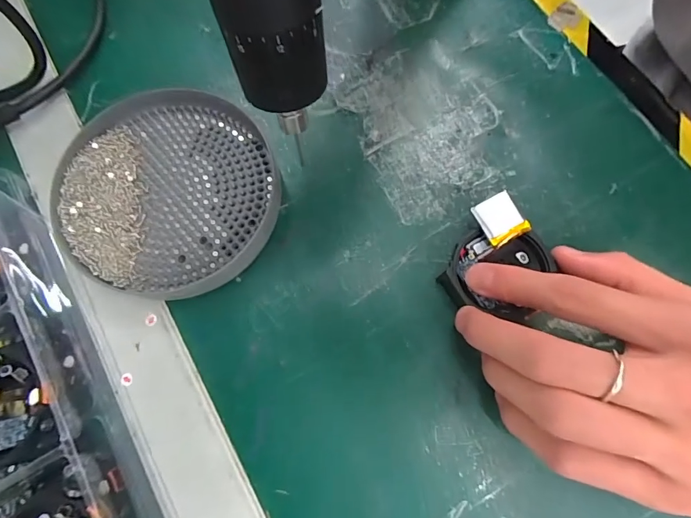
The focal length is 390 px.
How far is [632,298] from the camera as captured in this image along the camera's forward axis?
5.69 inches

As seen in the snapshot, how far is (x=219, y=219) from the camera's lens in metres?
0.205

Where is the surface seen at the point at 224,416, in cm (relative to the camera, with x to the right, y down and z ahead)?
(-5.8, 7.6, 18.7)

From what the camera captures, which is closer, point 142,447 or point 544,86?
point 142,447

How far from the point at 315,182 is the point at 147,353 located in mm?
125

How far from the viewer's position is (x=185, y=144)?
218mm

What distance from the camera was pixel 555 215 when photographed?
8.11 inches

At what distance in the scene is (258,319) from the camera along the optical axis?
7.84 inches

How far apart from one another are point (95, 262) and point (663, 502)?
0.259m

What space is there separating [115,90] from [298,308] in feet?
0.584

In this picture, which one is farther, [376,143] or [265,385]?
[376,143]

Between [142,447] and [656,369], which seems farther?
[142,447]

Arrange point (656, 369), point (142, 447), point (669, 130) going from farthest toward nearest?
point (669, 130), point (142, 447), point (656, 369)

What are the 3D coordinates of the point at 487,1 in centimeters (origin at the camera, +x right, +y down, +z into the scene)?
(9.0, -16.3, 24.6)

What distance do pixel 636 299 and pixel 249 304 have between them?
0.551ft

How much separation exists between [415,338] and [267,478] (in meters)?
0.095

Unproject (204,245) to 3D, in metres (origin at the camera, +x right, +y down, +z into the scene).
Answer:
(-0.073, -0.007, 0.201)

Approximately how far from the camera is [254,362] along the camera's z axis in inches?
7.63

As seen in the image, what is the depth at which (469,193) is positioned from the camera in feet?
0.697

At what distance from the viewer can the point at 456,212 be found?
210 millimetres

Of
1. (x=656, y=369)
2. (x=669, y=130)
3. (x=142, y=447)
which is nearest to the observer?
(x=656, y=369)

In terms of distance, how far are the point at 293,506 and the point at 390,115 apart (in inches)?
8.22

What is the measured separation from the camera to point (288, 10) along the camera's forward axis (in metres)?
0.118
